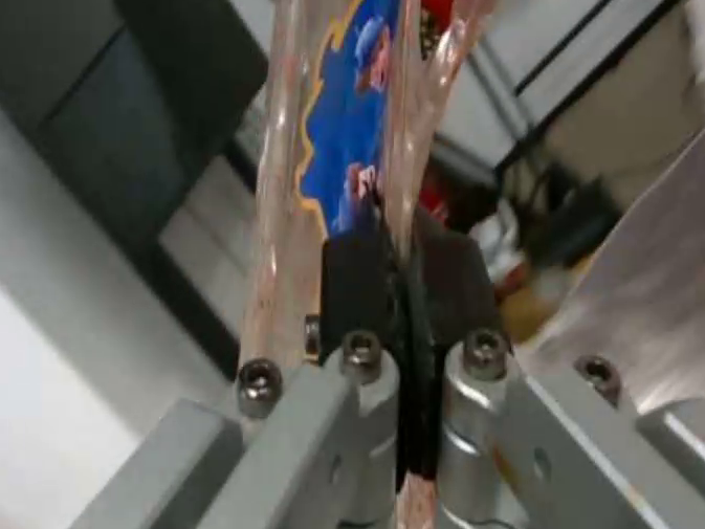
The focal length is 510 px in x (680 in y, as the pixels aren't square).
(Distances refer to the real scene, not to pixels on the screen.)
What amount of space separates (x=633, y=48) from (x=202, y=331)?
2.807m

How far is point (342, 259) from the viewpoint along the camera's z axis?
0.381 ft

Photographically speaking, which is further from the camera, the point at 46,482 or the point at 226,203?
the point at 226,203

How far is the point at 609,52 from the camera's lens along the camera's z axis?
2.769 meters

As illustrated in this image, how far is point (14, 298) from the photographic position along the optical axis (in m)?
0.686

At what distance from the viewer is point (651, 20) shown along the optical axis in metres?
2.707

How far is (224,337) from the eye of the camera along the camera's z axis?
32.77 inches

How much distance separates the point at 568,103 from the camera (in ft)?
9.425

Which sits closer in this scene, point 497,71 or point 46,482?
point 46,482

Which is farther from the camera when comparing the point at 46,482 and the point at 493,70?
the point at 493,70

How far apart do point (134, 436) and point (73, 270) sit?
0.213 m

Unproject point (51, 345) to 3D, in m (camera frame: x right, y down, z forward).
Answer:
(-0.419, 0.084, 0.708)

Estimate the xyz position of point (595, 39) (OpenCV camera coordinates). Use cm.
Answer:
(133.0, -92.6, 274.4)

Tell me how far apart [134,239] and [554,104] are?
8.846 ft

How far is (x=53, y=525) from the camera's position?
818 millimetres

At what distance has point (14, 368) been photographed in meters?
0.717

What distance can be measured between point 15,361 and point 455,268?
784mm
